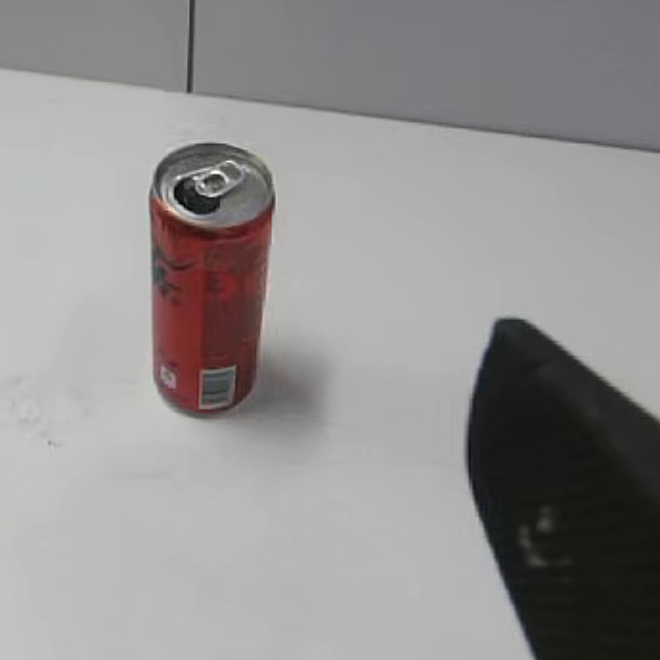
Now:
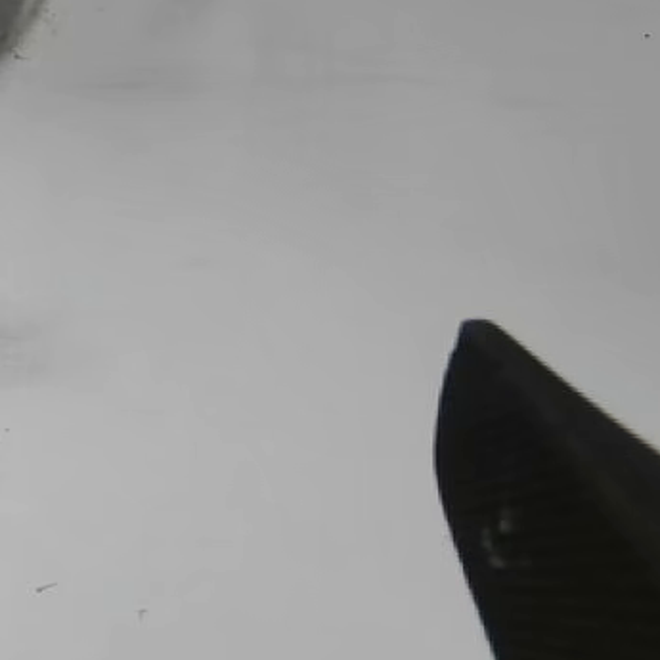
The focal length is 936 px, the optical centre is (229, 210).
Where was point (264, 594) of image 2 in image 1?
out of view
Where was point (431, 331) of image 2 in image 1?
out of view
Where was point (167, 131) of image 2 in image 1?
[193, 532]
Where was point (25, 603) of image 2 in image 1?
out of view
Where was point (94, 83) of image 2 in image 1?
[123, 472]
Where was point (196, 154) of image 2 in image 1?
[221, 561]
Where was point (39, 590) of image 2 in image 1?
out of view
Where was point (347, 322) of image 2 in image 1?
out of view
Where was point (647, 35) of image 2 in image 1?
out of view
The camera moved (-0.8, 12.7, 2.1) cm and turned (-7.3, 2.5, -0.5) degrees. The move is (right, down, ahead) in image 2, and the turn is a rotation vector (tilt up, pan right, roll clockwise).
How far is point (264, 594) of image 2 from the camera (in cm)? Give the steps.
Same point in image 1: out of view, so can't triangulate
Depth by eye ≈ 29.8 cm
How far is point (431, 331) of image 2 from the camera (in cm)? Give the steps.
Same point in image 1: out of view, so can't triangulate
Depth by eye ≈ 36.5 cm
